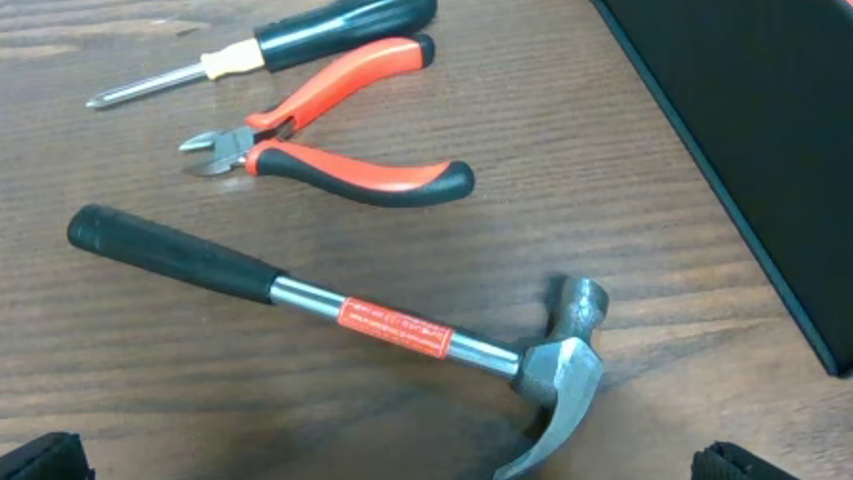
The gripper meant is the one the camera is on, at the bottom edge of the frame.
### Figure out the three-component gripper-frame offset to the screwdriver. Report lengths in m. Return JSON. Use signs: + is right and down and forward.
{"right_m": -0.005, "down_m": -0.050, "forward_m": 0.198}

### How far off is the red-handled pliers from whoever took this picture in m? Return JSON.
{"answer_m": 0.212}

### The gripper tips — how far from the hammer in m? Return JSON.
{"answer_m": 0.089}

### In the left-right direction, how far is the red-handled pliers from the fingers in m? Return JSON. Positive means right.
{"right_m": -0.005}

